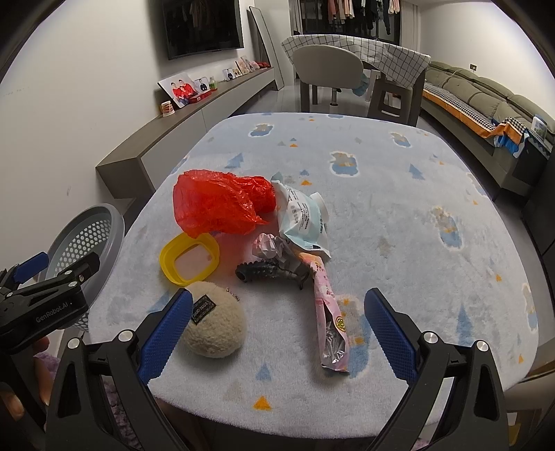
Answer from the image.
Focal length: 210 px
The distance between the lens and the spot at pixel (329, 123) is 48.6cm.
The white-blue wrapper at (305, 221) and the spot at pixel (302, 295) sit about 7.4cm from each other.
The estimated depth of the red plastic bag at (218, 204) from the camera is 19.3cm.
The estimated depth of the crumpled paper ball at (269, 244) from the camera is 20.9cm.
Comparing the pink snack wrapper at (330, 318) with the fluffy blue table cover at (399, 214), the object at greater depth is the fluffy blue table cover.
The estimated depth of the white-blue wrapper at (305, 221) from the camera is 20.9cm.
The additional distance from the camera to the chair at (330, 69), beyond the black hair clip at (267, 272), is 54.2cm.
